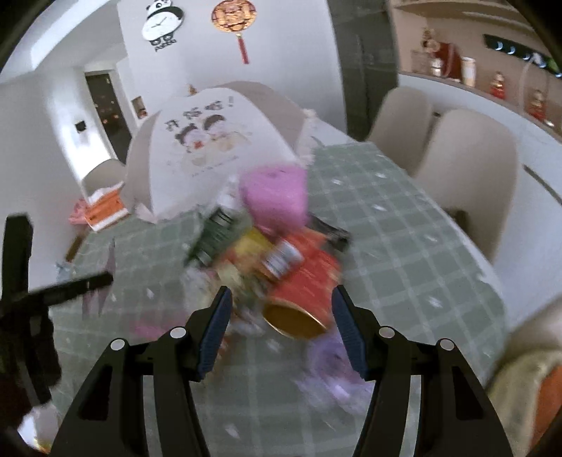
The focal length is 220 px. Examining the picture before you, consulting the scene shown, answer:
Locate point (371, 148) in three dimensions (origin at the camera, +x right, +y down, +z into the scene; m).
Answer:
(0.238, -0.230, 0.504)

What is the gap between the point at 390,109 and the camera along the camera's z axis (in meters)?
0.873

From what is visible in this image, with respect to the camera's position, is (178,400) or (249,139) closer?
(178,400)

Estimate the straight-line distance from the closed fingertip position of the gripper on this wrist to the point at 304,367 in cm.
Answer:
12.0

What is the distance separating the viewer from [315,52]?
4.573 feet

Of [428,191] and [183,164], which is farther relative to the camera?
[428,191]

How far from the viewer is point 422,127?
69.8 cm

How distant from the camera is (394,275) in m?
0.247

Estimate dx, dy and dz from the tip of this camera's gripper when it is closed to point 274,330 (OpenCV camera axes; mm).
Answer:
(-9, 70, 102)

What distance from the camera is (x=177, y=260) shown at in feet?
1.115

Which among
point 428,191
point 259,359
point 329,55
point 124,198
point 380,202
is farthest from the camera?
point 329,55

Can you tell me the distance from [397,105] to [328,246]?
100.6cm

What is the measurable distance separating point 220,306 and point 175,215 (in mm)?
402

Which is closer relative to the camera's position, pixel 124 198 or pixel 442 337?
pixel 442 337

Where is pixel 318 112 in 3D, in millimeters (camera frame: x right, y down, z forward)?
(357, -1188, 1824)

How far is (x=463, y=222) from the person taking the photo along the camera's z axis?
630 millimetres

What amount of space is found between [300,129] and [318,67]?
1505mm

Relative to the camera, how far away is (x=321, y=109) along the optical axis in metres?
1.805

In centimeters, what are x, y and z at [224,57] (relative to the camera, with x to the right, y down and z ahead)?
(-47.7, -149.9, 131.2)

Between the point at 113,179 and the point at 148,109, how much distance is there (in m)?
0.896

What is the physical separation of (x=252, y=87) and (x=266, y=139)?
0.304 meters

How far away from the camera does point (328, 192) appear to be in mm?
396

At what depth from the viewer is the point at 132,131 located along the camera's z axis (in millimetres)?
2904

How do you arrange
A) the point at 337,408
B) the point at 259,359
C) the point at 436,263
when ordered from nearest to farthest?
the point at 337,408
the point at 259,359
the point at 436,263

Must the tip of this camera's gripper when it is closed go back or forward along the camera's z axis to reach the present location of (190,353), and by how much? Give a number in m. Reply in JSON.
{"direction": "back", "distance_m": 0.064}

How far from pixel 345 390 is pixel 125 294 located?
1.216 feet

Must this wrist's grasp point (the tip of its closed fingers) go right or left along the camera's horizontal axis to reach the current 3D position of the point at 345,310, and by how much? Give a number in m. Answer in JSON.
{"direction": "right", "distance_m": 0.028}
